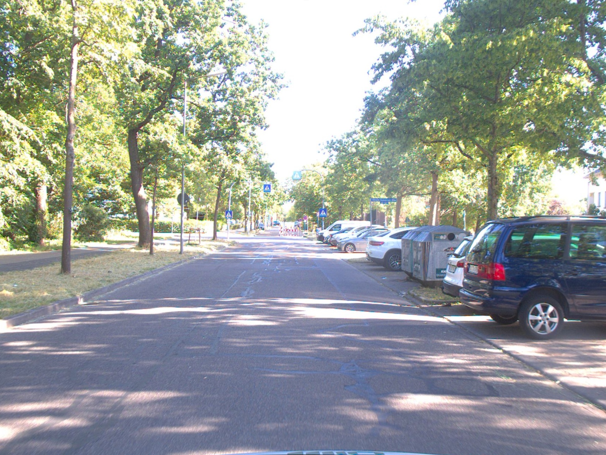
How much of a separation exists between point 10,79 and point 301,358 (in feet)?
73.7

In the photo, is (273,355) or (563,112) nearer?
(273,355)

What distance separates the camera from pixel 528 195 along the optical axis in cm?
7216

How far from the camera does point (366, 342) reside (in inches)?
325

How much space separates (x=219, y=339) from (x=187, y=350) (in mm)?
760

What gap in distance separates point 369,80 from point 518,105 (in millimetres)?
3479

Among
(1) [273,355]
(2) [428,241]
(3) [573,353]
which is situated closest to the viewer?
(1) [273,355]

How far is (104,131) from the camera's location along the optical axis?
44983mm

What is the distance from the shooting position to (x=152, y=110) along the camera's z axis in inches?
1279

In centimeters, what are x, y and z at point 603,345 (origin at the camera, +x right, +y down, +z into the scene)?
(412, 155, 840)

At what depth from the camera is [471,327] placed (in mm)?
9854

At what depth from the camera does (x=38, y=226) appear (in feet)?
103

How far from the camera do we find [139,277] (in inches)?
742

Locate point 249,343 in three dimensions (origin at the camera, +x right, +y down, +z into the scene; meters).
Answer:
(-0.72, 1.47, 8.16)

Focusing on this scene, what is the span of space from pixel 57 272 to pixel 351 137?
39443 mm

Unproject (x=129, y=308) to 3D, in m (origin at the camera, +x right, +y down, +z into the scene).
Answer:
(-3.42, 1.52, 12.08)

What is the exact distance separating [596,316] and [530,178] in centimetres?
6951

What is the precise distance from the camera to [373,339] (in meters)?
8.53

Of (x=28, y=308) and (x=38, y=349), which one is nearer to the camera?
(x=38, y=349)

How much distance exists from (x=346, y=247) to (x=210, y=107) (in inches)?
480

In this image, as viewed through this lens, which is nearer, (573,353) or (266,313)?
(573,353)

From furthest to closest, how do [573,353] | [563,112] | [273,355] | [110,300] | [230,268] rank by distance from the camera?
1. [230,268]
2. [110,300]
3. [563,112]
4. [573,353]
5. [273,355]

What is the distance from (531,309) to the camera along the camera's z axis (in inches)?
354
